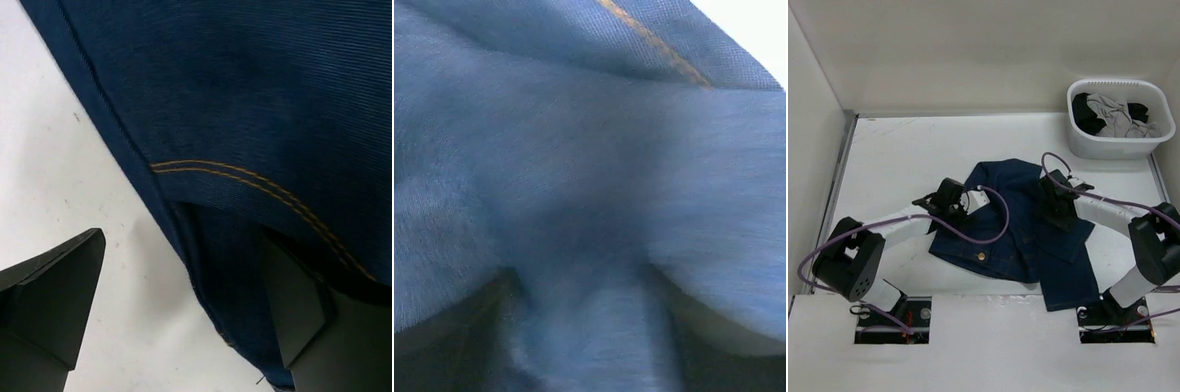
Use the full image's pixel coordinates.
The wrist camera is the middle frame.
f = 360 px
Tell me how much farther the gripper must advance to line up with the trousers at [574, 186]. (Unit: cm) Answer: 0.6 cm
Tell me the sideways offset of the trousers at [574, 186] relative to the end effector. (Unit: cm) Answer: 0.2 cm to the left
